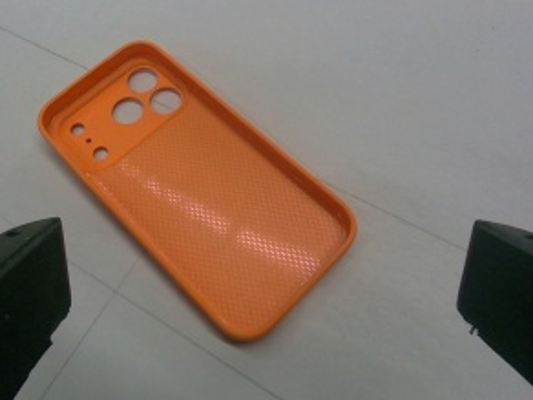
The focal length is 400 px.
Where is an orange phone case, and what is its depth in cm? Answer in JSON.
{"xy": [243, 225], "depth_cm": 18.2}
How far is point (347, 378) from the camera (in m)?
0.156
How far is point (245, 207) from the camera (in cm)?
18.5
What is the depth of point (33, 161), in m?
0.204
